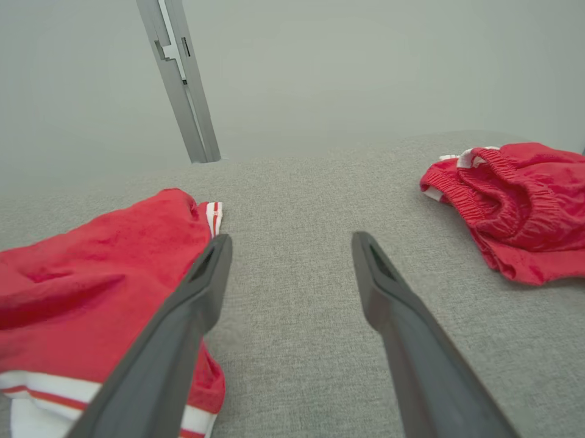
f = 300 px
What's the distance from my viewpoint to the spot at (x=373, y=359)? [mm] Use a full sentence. The spot at (x=373, y=359) is at a depth of 174mm.
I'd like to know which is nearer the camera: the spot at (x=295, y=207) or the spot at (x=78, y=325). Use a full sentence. Between the spot at (x=295, y=207) and the spot at (x=78, y=325), the one that comes first in depth is the spot at (x=78, y=325).
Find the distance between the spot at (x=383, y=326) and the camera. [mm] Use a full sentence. From the lens, the spot at (x=383, y=326) is about 80mm away.
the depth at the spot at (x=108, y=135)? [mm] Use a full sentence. The distance between the lens and the spot at (x=108, y=135) is 668mm.
